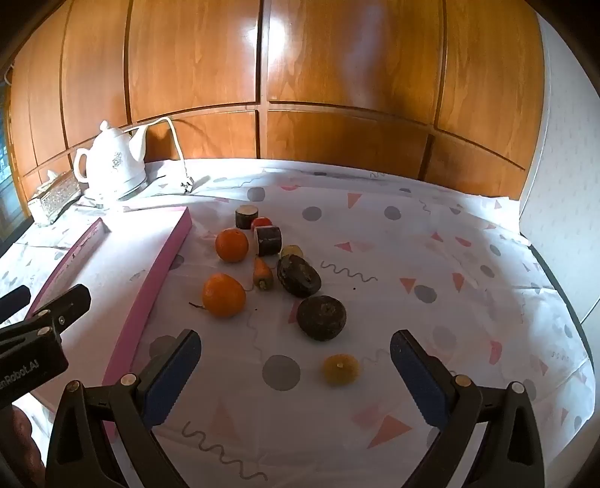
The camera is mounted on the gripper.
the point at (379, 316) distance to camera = 21.7 cm
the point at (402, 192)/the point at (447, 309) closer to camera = the point at (447, 309)
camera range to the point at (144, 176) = 44.9 cm
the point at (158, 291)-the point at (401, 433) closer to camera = the point at (401, 433)
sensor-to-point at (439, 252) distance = 30.9 cm
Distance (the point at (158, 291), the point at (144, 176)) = 40.1 cm
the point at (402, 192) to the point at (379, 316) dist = 33.3 cm
